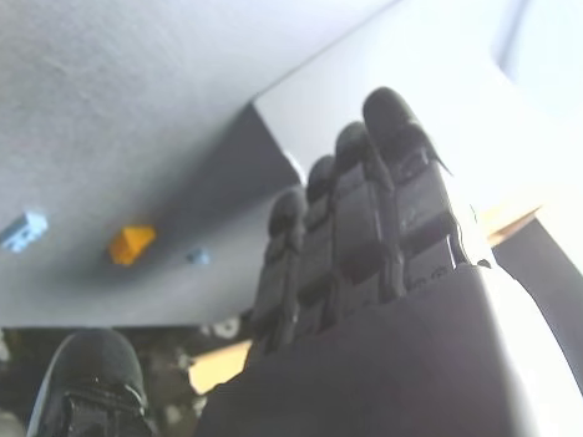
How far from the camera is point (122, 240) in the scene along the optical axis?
1.237 ft

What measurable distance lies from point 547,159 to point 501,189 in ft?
0.11

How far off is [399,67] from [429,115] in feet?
0.13

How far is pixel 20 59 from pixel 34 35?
0.01 m

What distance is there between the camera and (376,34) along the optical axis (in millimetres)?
297

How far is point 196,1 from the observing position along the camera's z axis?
225 millimetres

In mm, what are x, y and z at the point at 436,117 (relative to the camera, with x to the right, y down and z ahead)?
(93, -64, 272)

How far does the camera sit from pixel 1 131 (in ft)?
0.75

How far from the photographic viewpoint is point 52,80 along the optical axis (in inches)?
8.64

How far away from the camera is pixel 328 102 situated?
29.3 cm

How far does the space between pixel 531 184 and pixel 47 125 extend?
284 millimetres

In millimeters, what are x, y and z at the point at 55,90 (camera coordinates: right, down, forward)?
(-125, -68, 225)

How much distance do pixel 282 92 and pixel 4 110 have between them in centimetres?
17.0

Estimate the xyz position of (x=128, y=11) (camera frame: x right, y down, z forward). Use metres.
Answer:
(-0.079, -0.100, 0.210)

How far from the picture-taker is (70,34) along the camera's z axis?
0.20 metres

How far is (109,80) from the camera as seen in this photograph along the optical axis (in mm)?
237

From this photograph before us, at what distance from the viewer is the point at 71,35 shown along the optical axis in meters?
0.20
